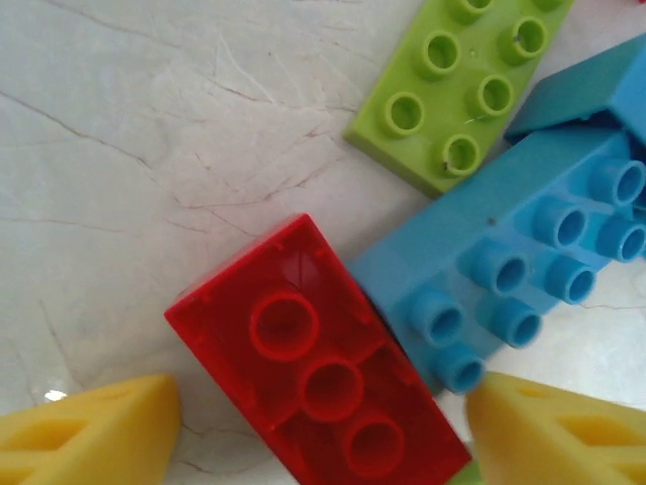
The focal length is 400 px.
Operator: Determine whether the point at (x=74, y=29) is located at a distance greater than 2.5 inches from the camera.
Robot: Yes
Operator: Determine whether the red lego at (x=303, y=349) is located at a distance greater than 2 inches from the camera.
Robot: Yes
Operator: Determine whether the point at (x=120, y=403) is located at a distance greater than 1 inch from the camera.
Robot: Yes
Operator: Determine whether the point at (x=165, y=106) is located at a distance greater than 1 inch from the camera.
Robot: Yes
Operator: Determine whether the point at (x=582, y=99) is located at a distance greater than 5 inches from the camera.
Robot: No
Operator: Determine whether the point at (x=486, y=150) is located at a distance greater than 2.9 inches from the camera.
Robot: Yes
